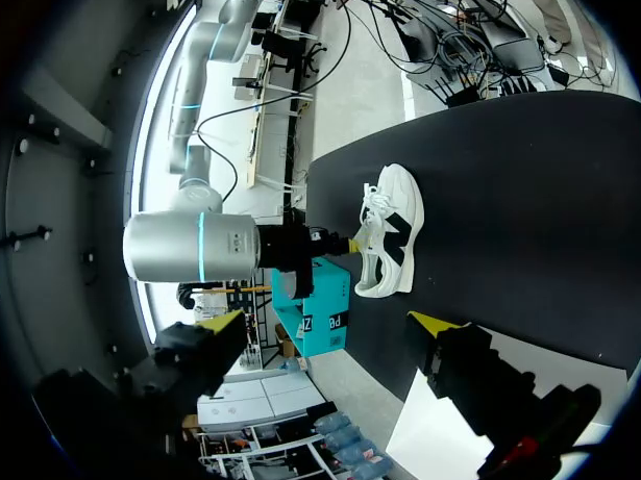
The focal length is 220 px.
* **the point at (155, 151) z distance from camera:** 2.5 m
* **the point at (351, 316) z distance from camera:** 0.7 m
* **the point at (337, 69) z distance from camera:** 2.1 m
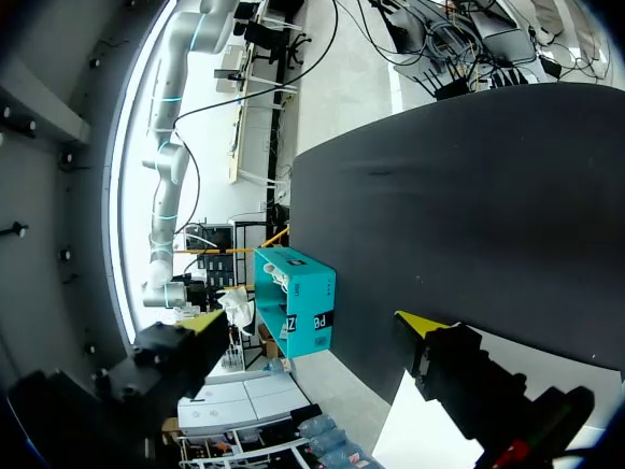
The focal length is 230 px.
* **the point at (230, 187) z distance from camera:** 3.2 m
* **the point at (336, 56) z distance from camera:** 1.9 m
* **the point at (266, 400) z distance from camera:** 2.5 m
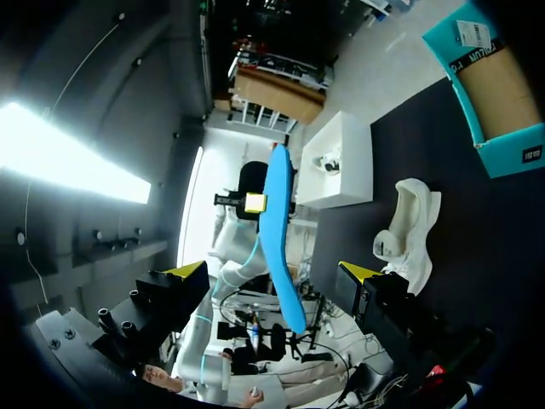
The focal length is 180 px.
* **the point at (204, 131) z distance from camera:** 4.7 m
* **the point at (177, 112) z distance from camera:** 4.0 m
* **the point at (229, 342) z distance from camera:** 4.0 m
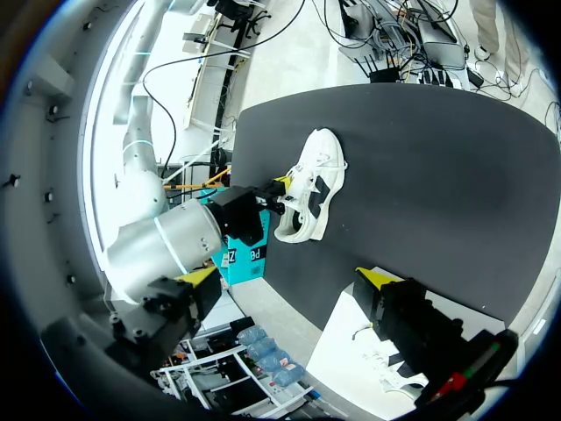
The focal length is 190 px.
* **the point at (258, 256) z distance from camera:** 0.7 m
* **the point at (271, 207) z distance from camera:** 0.3 m
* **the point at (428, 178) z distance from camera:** 0.3 m
